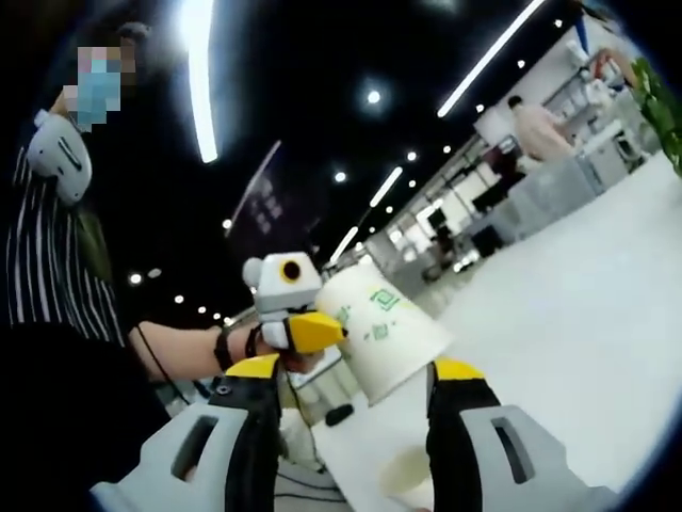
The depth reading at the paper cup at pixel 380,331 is 118 millimetres.
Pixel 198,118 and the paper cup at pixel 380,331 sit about 1766 millimetres from each other.
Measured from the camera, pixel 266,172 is 756 millimetres away.
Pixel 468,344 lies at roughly 514 millimetres from the camera.
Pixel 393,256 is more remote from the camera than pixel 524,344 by 5115 millimetres.
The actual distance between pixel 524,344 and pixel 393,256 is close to 5161 millimetres.
